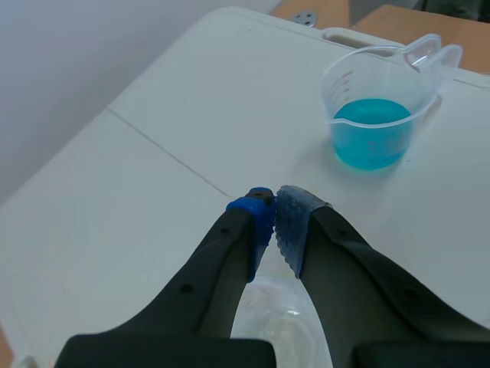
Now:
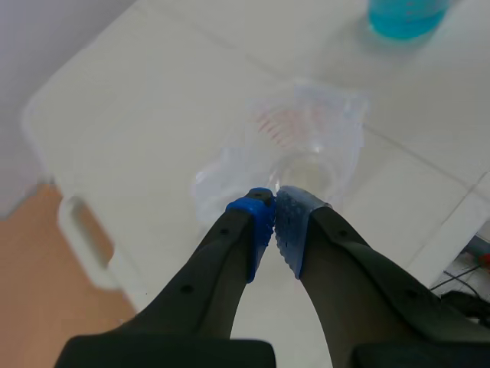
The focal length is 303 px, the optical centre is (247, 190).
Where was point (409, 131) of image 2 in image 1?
hidden
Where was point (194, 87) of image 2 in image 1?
[159, 212]
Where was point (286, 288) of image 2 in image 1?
out of view
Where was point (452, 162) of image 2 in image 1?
hidden
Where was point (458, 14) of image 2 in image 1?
[419, 144]
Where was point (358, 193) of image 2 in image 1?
hidden
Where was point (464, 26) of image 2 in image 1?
[426, 157]
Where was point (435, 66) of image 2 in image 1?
[403, 201]
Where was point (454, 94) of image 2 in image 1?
[425, 236]
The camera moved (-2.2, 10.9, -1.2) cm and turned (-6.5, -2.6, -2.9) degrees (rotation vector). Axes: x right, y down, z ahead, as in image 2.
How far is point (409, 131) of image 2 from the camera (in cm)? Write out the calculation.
Match in image 1: hidden, so can't triangulate
Depth ≈ 27.6 cm
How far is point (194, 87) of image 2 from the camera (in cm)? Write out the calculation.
Match in image 1: (159, 212)
Lens distortion: small
Without the rotation = (159, 212) rotated by (6.5, 2.6, 2.9) degrees = (174, 173)
Disparity in y = 173 − 87 = 86 px
Pixels from centre = 173 − 190 = -17 px
Depth = (focal length × move down − pixels from centre × move ahead) ÷ disparity = (303 × 10.9 − (-17) × (-1.2)) ÷ 86 = (3302.7 − 20.4) ÷ 86 = 3282.3 ÷ 86 = 38.2 cm
